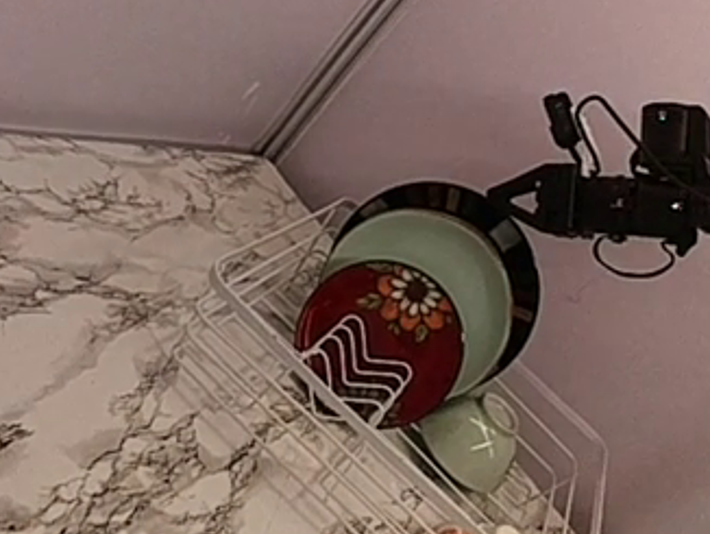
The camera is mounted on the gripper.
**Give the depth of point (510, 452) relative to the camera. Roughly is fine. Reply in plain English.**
Looks like 72 cm.

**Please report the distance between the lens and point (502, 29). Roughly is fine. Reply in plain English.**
It's roughly 89 cm from the lens.

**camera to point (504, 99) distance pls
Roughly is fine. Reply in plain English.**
Roughly 90 cm.

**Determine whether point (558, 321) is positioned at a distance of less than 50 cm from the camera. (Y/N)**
N

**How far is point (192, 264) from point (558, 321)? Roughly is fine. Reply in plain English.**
Around 44 cm.

